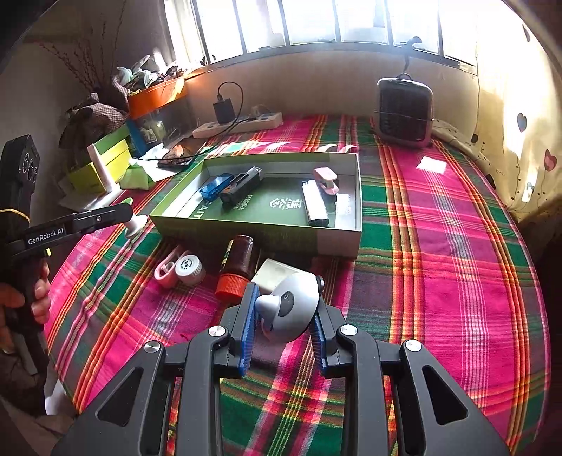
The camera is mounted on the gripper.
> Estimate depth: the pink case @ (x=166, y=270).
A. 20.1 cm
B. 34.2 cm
A. 20.1 cm
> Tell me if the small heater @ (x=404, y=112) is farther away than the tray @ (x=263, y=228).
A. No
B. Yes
B. Yes
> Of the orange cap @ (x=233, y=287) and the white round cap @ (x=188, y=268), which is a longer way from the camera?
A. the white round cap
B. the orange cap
A. the white round cap
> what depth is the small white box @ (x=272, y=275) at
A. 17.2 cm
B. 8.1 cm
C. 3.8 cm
A. 17.2 cm
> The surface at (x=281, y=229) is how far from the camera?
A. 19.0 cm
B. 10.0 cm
A. 19.0 cm
